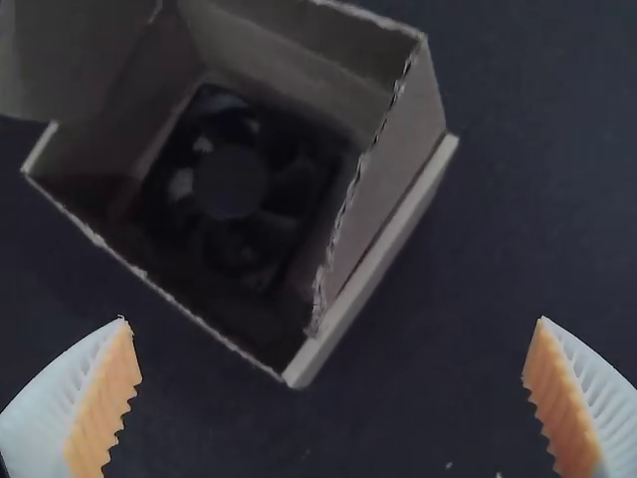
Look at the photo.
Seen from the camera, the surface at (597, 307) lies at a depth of 299mm.
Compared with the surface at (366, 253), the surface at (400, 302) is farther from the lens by 86mm.
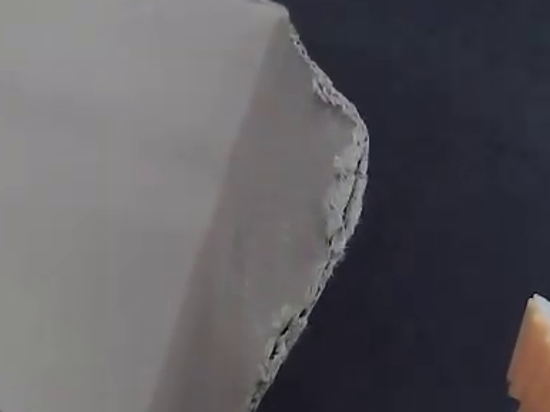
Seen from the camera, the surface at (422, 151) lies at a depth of 318mm.
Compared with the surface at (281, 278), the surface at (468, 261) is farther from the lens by 178mm.
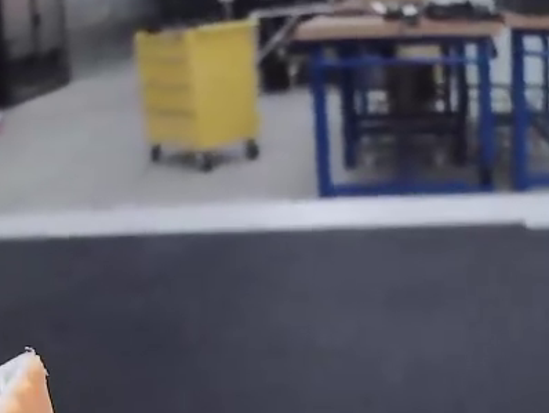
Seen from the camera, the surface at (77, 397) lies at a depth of 620mm.
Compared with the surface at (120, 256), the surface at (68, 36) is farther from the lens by 6747mm.
